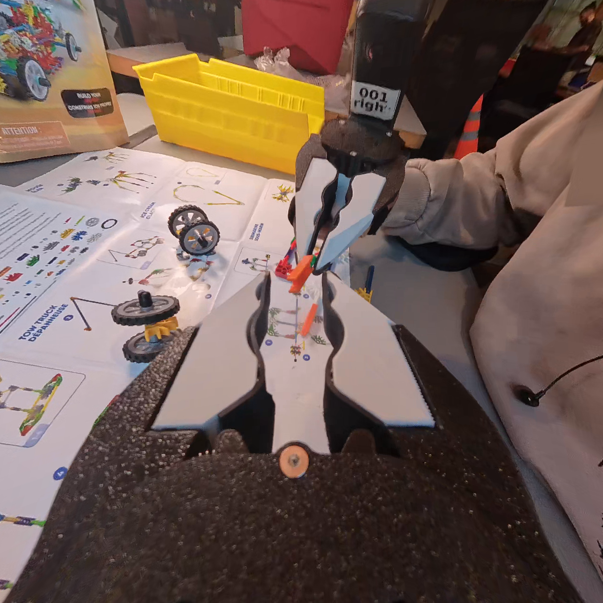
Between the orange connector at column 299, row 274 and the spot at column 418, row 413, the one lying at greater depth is the orange connector at column 299, row 274.
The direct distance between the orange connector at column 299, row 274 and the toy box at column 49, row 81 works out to 46.0 centimeters.
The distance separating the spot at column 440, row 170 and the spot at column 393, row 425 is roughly 35.6 centimeters.
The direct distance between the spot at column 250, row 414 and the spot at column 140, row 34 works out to 336.1 centimeters.
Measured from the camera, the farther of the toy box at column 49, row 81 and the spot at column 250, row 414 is the toy box at column 49, row 81.
